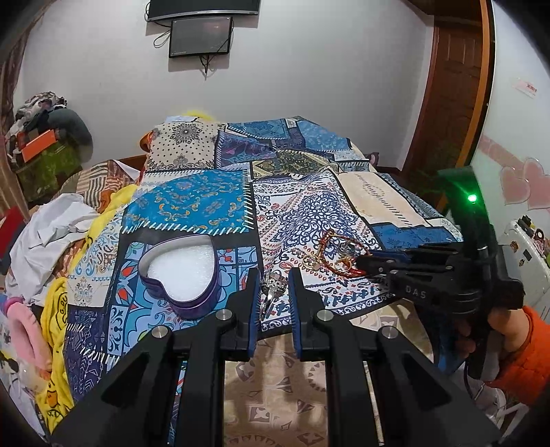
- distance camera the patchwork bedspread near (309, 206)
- 0.306 meters
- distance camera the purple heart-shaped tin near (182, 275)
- 0.213 meters
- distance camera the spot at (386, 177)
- 0.499 meters
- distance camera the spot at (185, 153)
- 0.568 meters
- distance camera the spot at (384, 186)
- 0.446 meters
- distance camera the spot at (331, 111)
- 1.522 meters
